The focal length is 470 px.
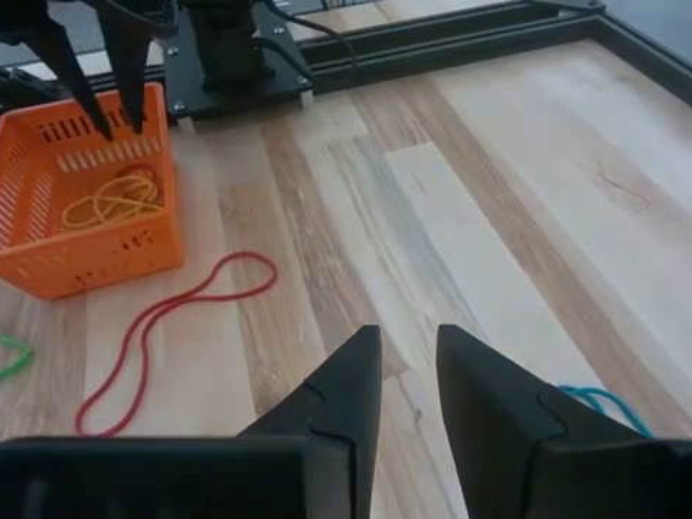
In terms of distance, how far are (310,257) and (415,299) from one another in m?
0.07

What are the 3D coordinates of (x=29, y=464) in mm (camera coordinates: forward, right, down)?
(37, -24, 16)

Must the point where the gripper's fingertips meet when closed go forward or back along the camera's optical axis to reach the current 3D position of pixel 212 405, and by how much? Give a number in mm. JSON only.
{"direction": "forward", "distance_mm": 138}

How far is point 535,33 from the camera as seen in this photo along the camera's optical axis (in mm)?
461

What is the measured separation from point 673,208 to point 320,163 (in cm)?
25.7

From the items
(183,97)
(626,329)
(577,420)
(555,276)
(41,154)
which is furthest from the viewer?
(183,97)

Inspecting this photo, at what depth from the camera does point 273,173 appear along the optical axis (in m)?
0.37

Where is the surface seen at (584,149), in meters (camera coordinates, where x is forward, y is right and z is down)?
(0.360, 0.189, -0.087)

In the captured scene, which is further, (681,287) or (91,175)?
(91,175)

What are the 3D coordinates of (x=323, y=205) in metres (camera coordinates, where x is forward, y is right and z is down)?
(0.340, -0.016, -0.039)

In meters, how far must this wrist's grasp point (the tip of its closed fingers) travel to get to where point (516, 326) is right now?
0.18

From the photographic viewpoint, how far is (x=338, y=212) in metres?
0.33

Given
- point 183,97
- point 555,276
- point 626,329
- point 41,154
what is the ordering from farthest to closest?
point 183,97, point 41,154, point 555,276, point 626,329

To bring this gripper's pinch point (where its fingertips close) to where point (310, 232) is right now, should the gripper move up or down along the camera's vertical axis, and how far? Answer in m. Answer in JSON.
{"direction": "up", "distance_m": 0.038}

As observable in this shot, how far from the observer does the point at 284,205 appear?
0.34 m

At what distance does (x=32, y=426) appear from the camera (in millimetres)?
247

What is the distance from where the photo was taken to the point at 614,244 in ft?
0.97

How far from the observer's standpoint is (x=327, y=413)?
0.213 ft

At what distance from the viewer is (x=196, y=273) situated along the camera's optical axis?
1.008 feet

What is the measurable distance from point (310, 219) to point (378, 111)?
14.3 cm

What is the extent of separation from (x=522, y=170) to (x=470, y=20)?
0.22 m

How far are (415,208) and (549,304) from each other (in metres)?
0.11

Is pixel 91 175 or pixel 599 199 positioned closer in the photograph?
pixel 599 199

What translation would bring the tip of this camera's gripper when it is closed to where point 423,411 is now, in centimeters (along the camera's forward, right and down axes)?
(12.7, 2.4, 5.8)

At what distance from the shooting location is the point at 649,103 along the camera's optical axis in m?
0.40

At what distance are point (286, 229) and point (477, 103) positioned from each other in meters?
0.22

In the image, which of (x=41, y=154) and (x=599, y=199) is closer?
(x=599, y=199)
